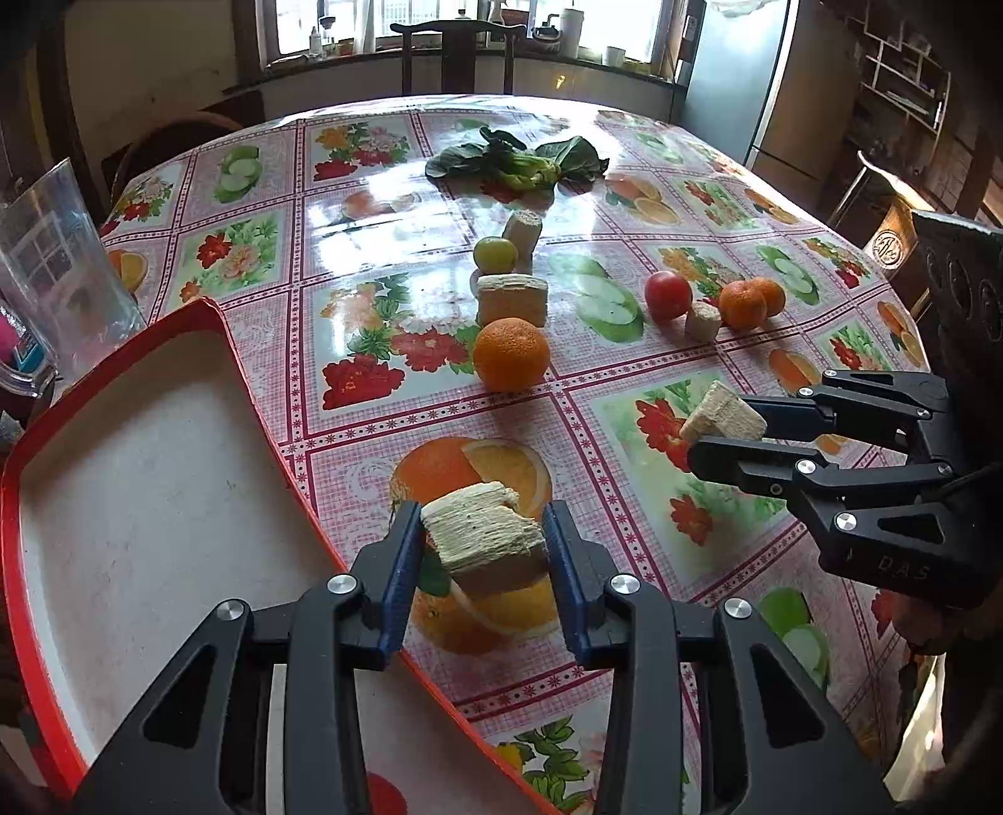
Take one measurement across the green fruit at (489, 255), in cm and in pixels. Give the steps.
Actual span ≈ 2.7 cm
Edges: (472, 255), (518, 255)
Span in pixels = 518 − 472 = 46 px
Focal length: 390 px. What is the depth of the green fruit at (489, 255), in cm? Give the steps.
Depth = focal length × actual span ÷ span in pixels = 390 × 2.7 ÷ 46 = 22.9 cm
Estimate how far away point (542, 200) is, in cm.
29.2
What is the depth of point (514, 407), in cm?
17.8
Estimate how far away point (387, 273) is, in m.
0.23
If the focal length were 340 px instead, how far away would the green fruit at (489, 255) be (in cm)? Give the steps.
Depth = focal length × actual span ÷ span in pixels = 340 × 2.7 ÷ 46 = 20.0 cm
